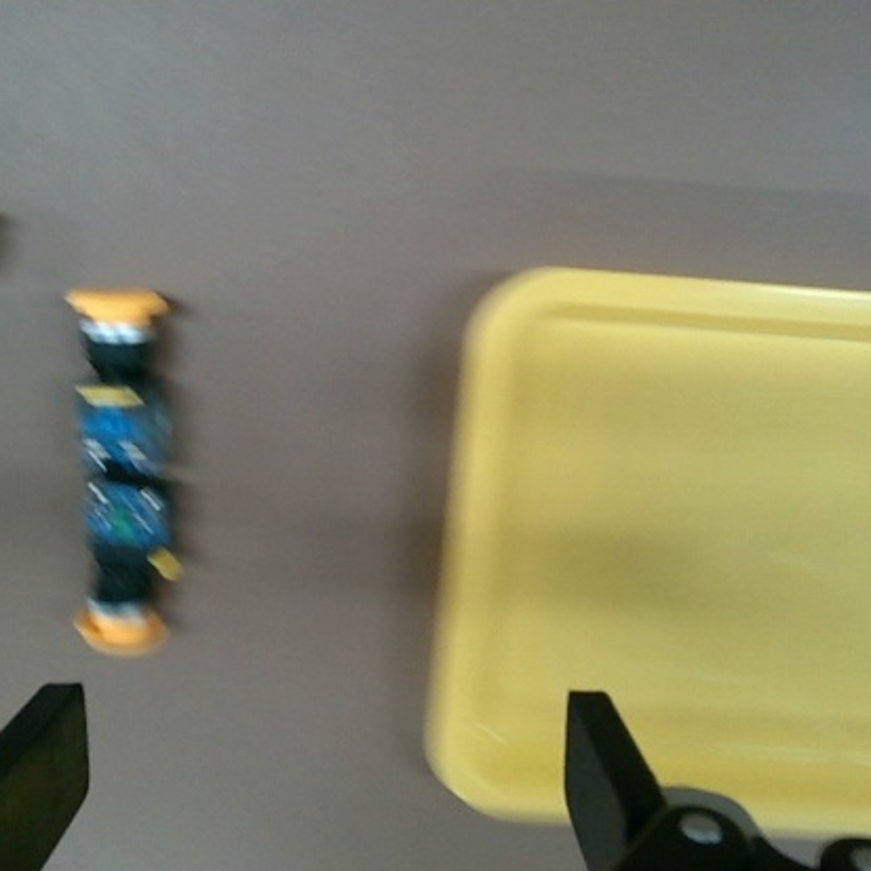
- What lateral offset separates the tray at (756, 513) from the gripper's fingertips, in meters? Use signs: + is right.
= 0.185
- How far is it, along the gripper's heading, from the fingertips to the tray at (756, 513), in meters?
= 0.216
